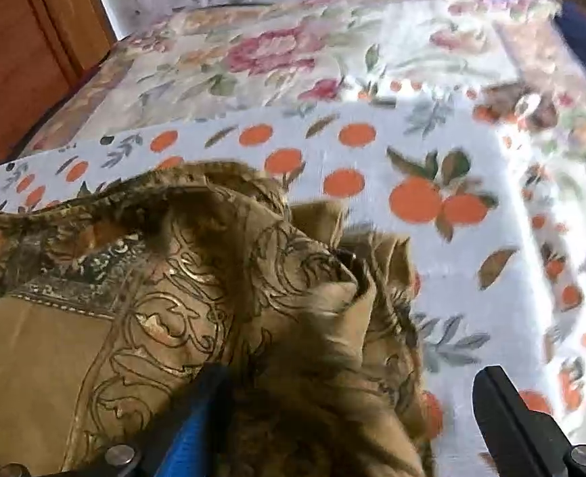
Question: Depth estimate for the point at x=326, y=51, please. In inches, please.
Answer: 35.3

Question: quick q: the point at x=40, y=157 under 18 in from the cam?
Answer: yes

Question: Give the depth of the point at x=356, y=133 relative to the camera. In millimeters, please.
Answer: 228

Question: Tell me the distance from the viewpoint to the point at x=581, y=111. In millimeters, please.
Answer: 586

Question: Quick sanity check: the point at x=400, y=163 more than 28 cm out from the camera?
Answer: no

